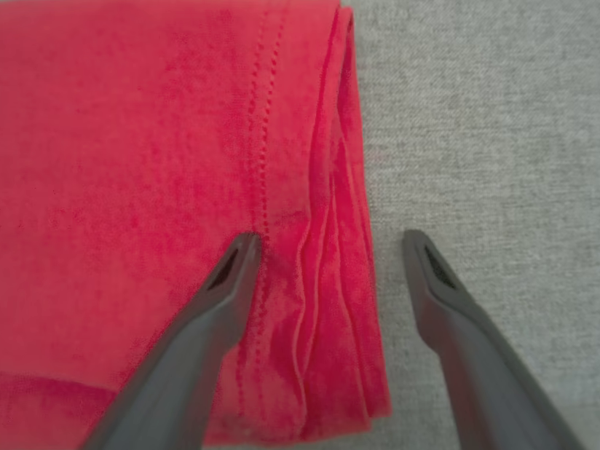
1. Give the depth of the spot at pixel (102, 264) relative to the camera. Use centimeters. A rough figure will do.
10
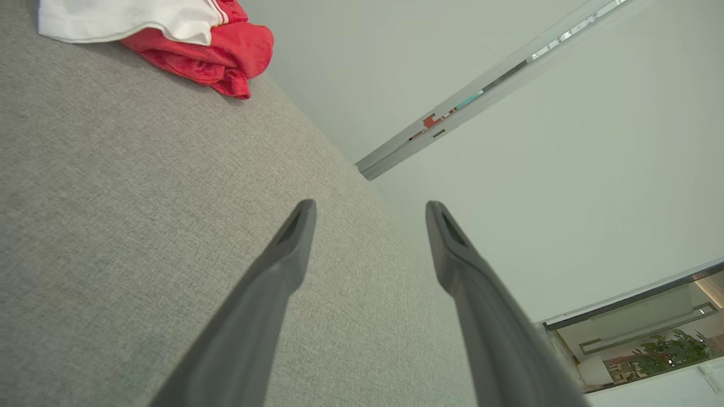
2. Give the depth of the spot at pixel (534, 27) relative to the camera. Use centimeters. A rough figure will do.
59
